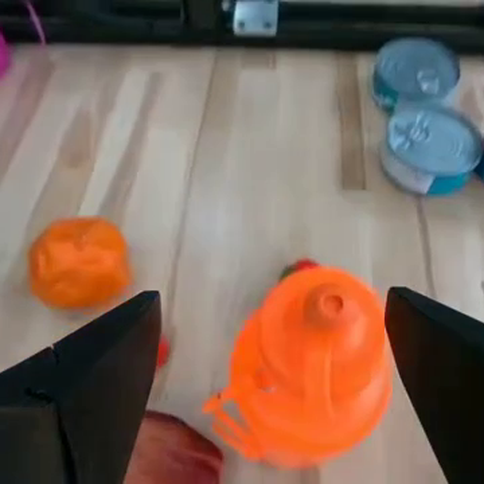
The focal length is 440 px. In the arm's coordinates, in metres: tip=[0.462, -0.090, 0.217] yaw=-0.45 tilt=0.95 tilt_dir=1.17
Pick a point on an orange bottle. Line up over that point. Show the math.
Orange bottle: pixel (308, 390)
Spot straight below the gripper: (283, 373)
Offset right in the image ~ 0.008 m
Offset up in the image ~ -0.005 m
Image right, in the arm's axes = (cos(yaw), sin(yaw)) = (cos(-0.45), sin(-0.45)) = (0.900, -0.435)
Image up, in the arm's axes = (-sin(yaw), cos(yaw)) = (0.435, 0.900)
Move = offset right * image right + offset up * image up = 0.008 * (0.900, -0.435) + (-0.005) * (0.435, 0.900) = (0.005, -0.008) m
Goal = tip + move = (0.462, -0.090) + (0.005, -0.008) = (0.467, -0.098) m
Distance to move = sqrt(0.005**2 + (-0.008)**2) = 0.009 m
Lined up already (within 0.02 m)? 0.009 < 0.02, so yes
